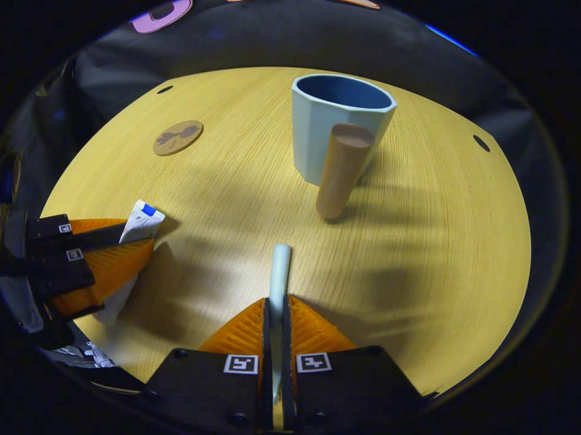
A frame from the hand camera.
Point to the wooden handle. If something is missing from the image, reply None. <338, 169>
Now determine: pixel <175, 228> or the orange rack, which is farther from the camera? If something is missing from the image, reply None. None
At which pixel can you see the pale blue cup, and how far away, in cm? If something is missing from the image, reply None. <313, 130>, 12 cm
